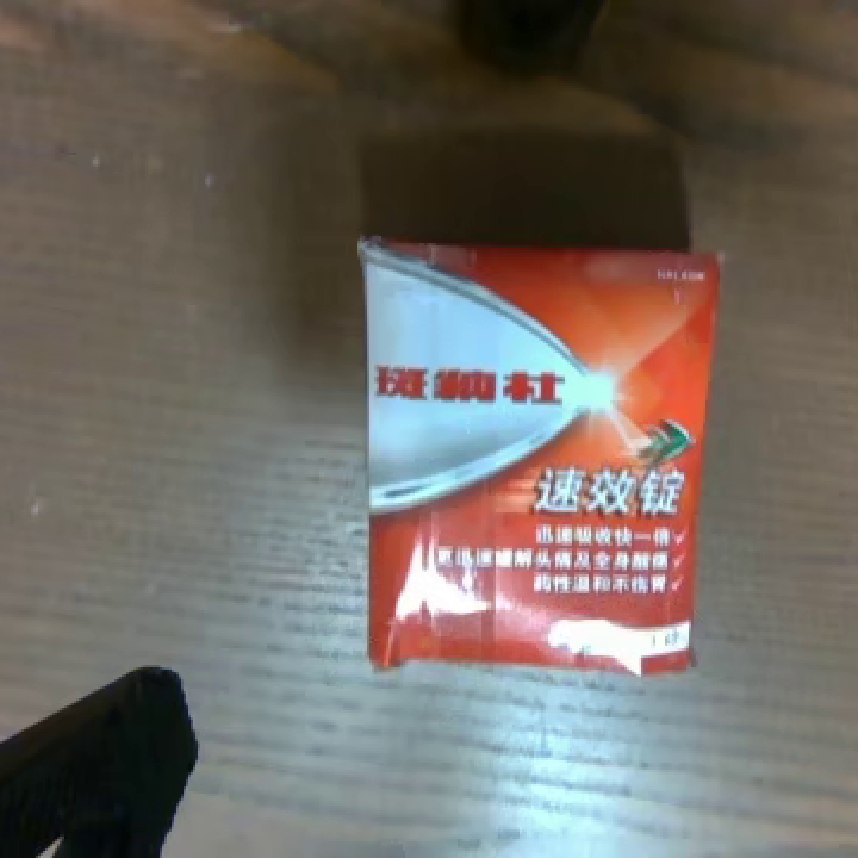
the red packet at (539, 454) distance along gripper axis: 0.062 metres
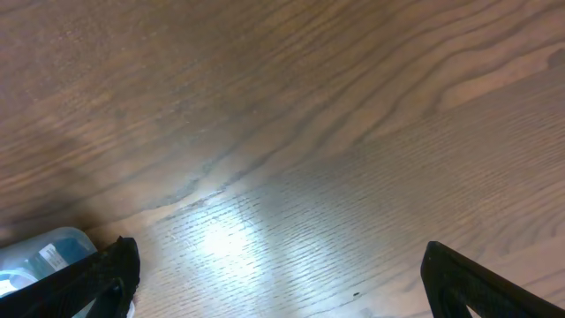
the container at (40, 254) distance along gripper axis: 0.088 metres
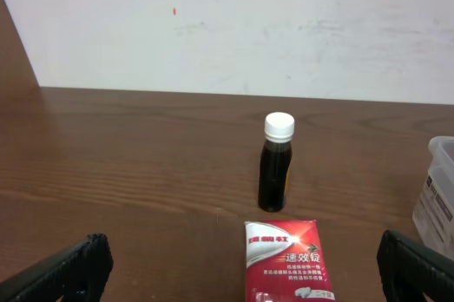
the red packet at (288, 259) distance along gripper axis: 0.100 metres
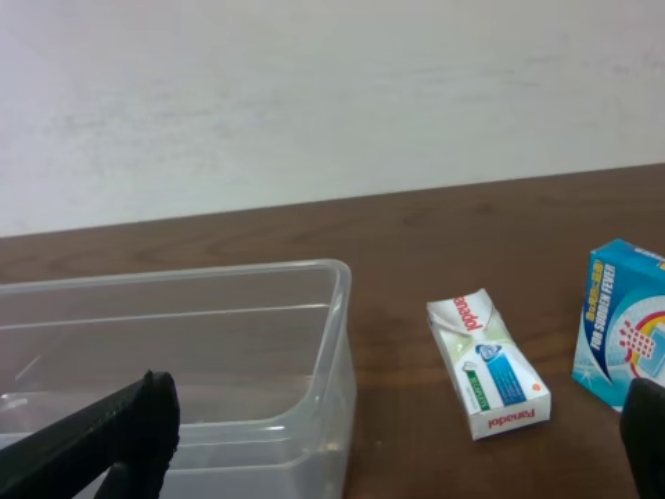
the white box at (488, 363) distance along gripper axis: 0.160 metres
